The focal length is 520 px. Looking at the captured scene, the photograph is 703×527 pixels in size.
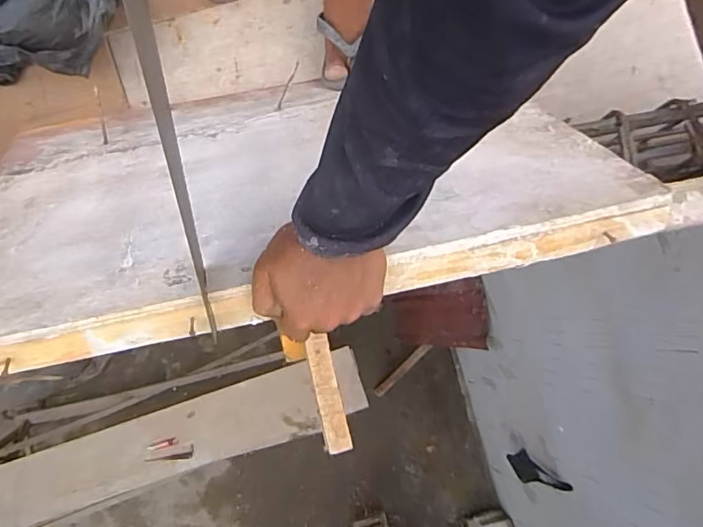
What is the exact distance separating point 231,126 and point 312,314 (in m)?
0.354

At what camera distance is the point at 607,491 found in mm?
2150

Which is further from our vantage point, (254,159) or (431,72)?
(254,159)

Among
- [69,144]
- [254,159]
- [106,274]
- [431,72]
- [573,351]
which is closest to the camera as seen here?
[431,72]

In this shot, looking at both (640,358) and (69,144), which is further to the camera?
(640,358)

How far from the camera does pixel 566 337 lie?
223.6cm

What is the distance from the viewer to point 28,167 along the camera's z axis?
62.4cm

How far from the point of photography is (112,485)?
7.368 feet

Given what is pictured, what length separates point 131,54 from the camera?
79.1 cm

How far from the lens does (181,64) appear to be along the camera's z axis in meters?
0.791

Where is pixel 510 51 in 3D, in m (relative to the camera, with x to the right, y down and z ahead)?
(0.061, -0.083, 0.210)

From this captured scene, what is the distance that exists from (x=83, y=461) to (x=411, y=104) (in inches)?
101.86

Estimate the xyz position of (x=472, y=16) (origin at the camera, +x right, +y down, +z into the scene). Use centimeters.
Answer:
(4.5, -9.4, 20.0)

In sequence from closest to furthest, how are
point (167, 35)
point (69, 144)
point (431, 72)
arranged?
point (431, 72), point (69, 144), point (167, 35)

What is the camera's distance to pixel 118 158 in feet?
2.048

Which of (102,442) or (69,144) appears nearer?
(69,144)

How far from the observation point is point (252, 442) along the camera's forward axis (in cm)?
234.8

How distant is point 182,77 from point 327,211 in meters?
0.549

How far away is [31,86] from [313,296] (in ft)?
2.118

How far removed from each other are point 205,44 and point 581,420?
2049 millimetres

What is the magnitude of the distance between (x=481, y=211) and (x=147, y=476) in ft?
7.426

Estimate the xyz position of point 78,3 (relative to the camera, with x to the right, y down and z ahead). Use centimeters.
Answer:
(-38.3, -36.4, 67.5)

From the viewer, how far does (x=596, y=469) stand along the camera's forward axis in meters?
2.198
